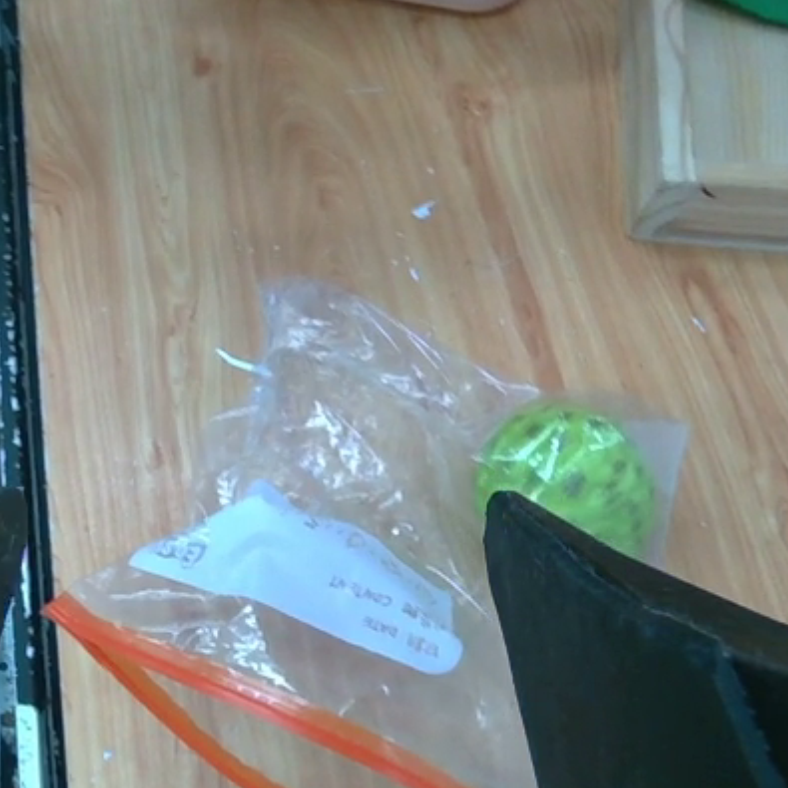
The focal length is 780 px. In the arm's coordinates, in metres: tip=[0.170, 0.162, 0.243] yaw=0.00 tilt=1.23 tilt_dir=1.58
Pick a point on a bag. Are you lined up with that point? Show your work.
Bag: at (312, 635)
Where the gripper would land if lowered straight down: (279, 606)
Offset right in the picture ≈ 0.011 m
Offset up in the picture ≈ -0.010 m
Picture right, in the arm's axes = (cos(yaw), sin(yaw)) = (cos(0.00), sin(0.00)) = (1.000, 0.000)
Picture up, in the arm's axes = (-sin(yaw), cos(yaw)) = (0.000, 1.000)
Move = offset right · picture right + offset up · picture up = 0.011 · (1.000, 0.000) + (-0.010) · (0.000, 1.000) = (0.011, -0.010) m
New position = tip + move = (0.170, 0.162) + (0.011, -0.010) = (0.181, 0.152) m
Length of the move = √(0.011² + (-0.010)²) = 0.015 m
Lined up (within 0.02 m)? 0.015 < 0.02, so yes
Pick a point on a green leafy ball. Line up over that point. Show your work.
Green leafy ball: at (563, 455)
Where the gripper would land if lowered straight down: (279, 606)
Offset right in the picture ≈ 0.113 m
Offset up in the picture ≈ 0.060 m
Picture right, in the arm's axes = (cos(yaw), sin(yaw)) = (cos(0.00), sin(0.00)) = (1.000, 0.000)
Picture up, in the arm's axes = (-sin(yaw), cos(yaw)) = (0.000, 1.000)
Move = offset right · picture right + offset up · picture up = 0.113 · (1.000, 0.000) + 0.060 · (0.000, 1.000) = (0.113, 0.060) m
New position = tip + move = (0.170, 0.162) + (0.113, 0.060) = (0.283, 0.222) m
Length of the move = √(0.113² + 0.060²) = 0.128 m
Already lined up (within 0.02 m)? 0.128 ≥ 0.02, so no
